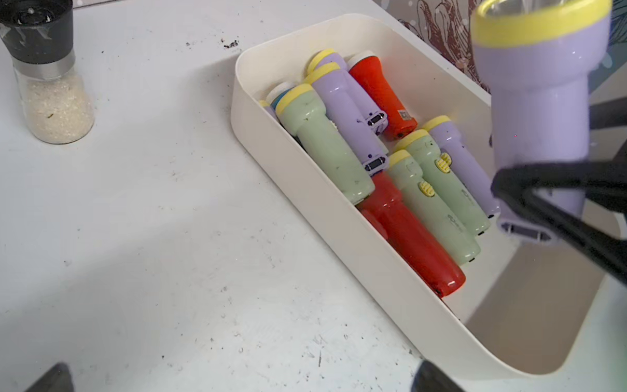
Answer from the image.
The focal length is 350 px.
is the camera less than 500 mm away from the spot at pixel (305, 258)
Yes

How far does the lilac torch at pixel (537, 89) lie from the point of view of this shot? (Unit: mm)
170 mm

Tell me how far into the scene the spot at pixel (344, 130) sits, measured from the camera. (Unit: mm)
373 mm

